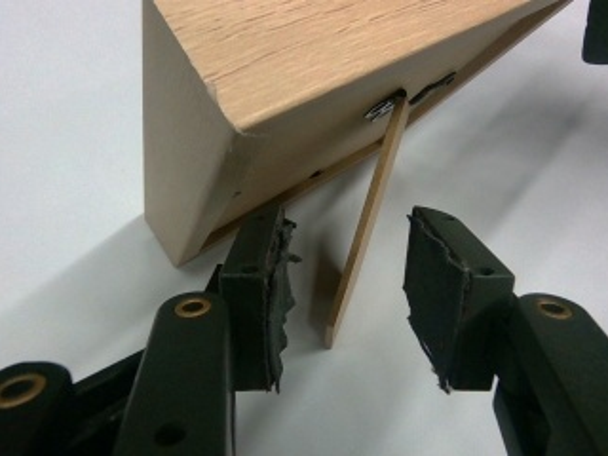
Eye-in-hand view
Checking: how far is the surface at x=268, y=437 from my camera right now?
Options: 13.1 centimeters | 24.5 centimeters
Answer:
13.1 centimeters
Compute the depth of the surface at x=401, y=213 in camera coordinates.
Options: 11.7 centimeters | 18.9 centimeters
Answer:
18.9 centimeters
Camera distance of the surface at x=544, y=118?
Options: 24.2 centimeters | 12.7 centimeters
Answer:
24.2 centimeters
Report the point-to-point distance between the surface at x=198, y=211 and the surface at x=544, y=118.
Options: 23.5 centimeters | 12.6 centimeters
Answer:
23.5 centimeters
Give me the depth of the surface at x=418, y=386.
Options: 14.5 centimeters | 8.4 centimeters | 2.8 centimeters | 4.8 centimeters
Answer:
14.5 centimeters
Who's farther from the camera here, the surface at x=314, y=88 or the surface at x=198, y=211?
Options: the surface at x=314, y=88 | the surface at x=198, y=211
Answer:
the surface at x=198, y=211
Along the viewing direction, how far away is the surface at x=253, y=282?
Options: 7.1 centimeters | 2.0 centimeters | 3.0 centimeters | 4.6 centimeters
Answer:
7.1 centimeters
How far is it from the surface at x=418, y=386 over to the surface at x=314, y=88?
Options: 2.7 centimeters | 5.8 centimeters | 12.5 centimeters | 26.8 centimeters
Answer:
12.5 centimeters
